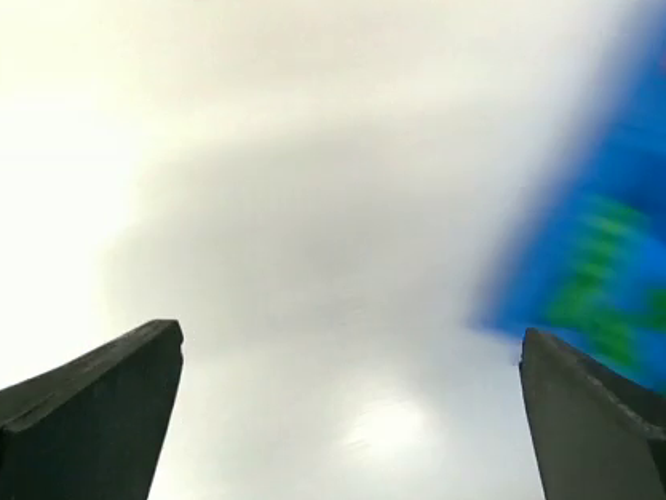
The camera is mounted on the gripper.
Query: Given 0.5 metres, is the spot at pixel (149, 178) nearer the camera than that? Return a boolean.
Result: True
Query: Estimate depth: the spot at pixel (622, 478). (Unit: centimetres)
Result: 8.5 centimetres
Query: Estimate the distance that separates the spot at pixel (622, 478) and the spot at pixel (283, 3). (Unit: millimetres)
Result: 331 millimetres
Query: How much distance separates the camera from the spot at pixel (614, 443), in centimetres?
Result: 8.8 centimetres
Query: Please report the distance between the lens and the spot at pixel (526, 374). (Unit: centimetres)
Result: 14.0 centimetres
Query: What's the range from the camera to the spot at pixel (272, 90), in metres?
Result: 0.361 metres
